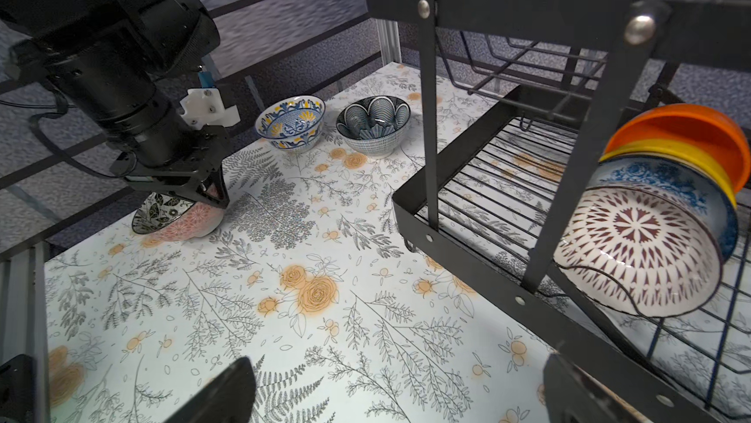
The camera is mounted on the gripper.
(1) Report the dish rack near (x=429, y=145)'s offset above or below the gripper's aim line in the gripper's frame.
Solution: Up: 28 mm.
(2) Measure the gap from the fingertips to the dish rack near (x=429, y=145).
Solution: About 154 mm.
